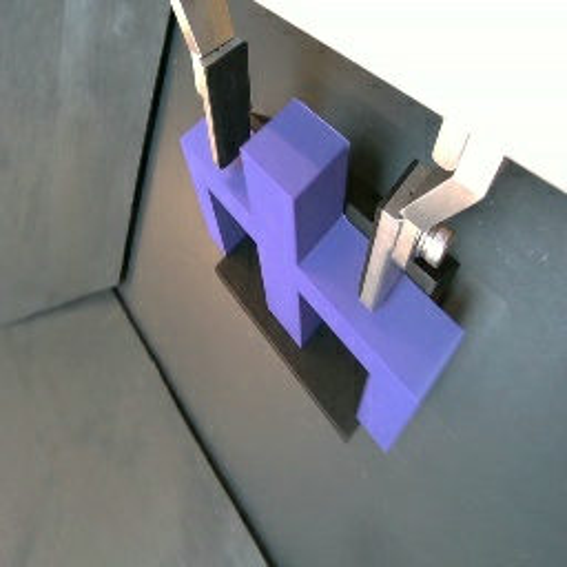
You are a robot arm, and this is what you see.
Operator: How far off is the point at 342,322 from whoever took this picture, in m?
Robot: It's roughly 0.142 m from the lens.
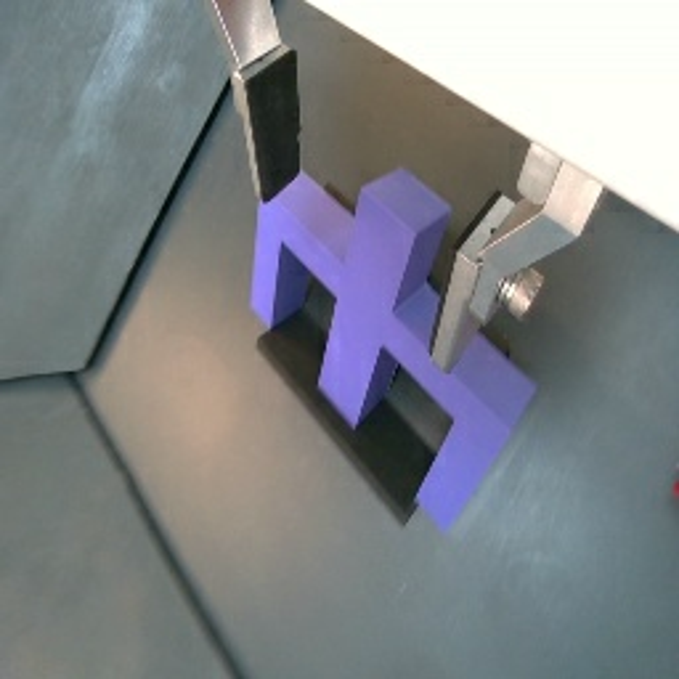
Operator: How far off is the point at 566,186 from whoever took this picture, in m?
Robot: It's roughly 0.084 m from the lens.
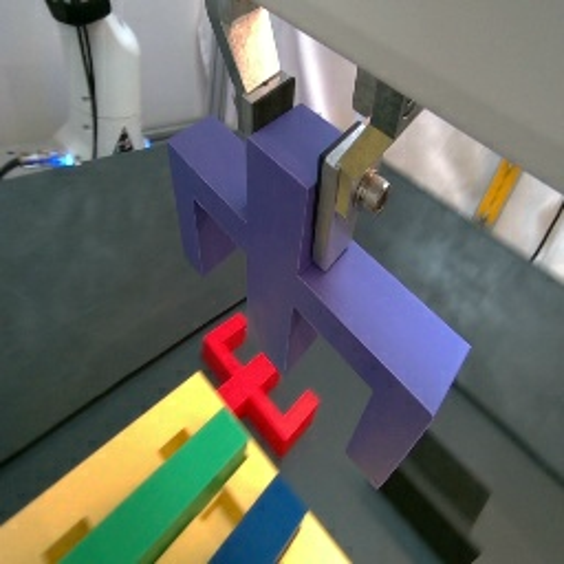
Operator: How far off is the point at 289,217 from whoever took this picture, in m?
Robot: It's roughly 0.127 m from the lens.
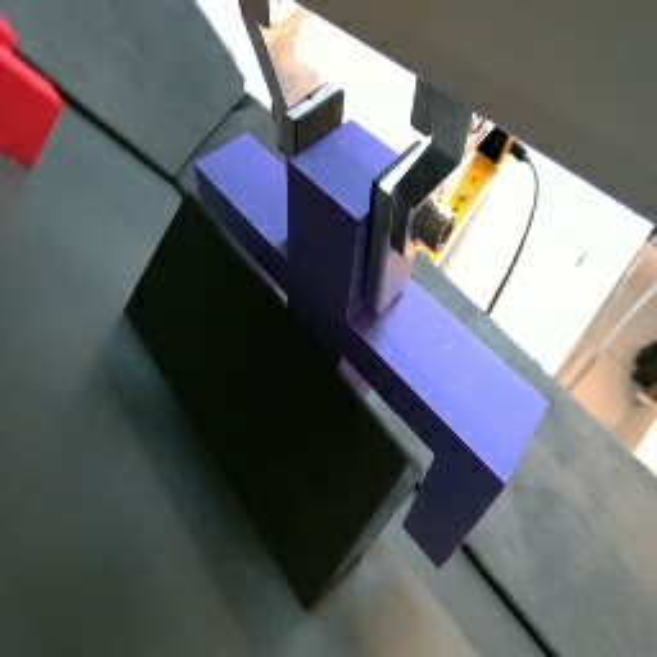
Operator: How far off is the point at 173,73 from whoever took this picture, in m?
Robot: It's roughly 0.488 m from the lens.
